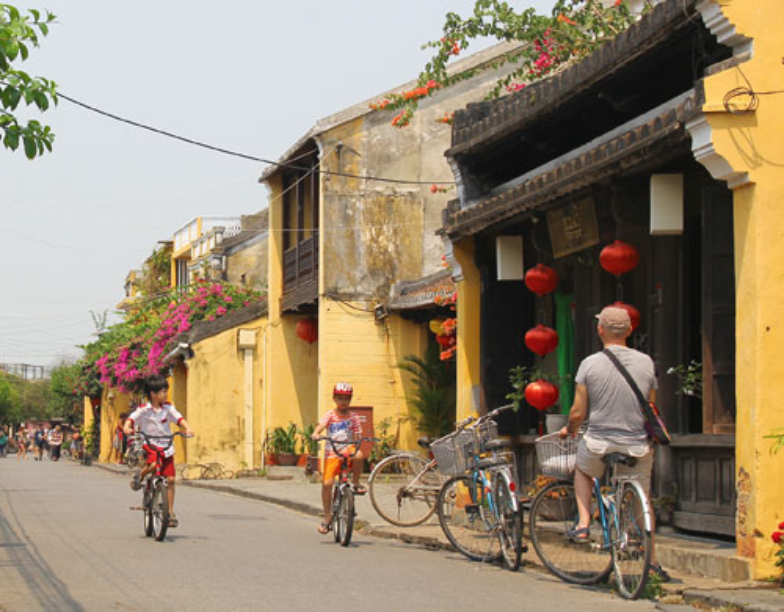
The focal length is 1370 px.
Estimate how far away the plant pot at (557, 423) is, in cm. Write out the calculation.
Endpoints: (545, 421), (567, 421)
Actual size ≈ 23.9 cm
Apparent size = 567 - 545 = 22 px
Distance from the camera = focal length · actual size / apparent size = 1370 · 23.9 / 22 = 1488.3 cm
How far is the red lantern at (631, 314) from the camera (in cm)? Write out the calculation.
Endpoints: (616, 301), (637, 329)
Actual size ≈ 32.5 cm
Apparent size = √((637 - 616)² + (329 - 301)²) = 35 px
Distance from the camera = focal length · actual size / apparent size = 1370 · 32.5 / 35 = 1272.1 cm
